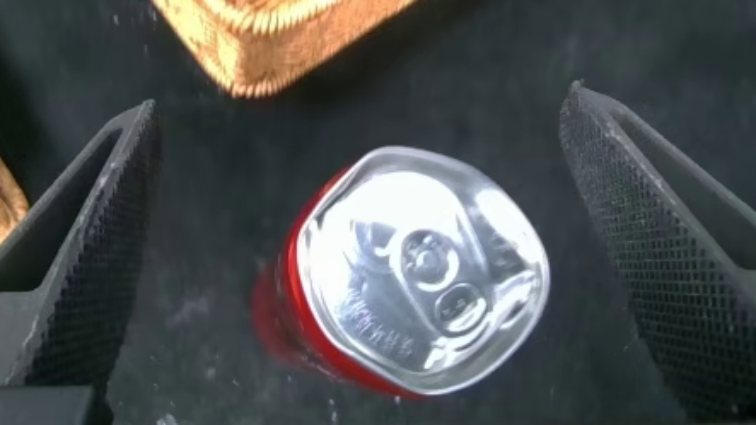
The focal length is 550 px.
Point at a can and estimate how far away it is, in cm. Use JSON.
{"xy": [401, 292], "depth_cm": 11.5}
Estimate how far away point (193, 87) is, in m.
0.28
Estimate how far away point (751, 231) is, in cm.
8.0
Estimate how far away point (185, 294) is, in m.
0.25
